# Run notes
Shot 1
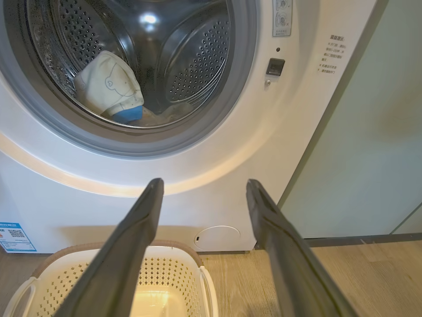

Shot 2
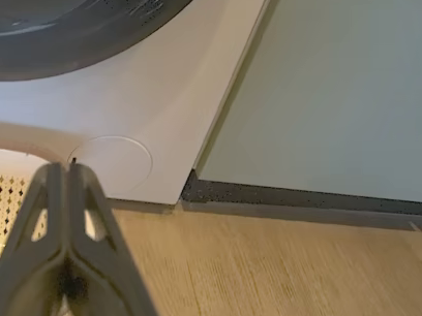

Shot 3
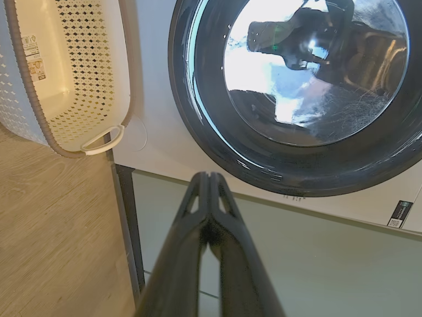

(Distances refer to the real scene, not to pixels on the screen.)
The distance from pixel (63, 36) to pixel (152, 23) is 7.2 inches.
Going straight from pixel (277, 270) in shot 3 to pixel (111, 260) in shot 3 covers 20.7 inches.
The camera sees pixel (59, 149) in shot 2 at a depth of 25.0 inches.
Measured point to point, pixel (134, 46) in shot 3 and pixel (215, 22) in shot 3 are 7.7 inches apart.
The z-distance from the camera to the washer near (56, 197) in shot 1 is 15.1 inches.
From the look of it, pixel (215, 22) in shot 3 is 18.7 inches from the camera.
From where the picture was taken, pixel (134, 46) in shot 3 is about 22.2 inches away.
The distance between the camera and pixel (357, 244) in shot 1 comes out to 28.1 inches.
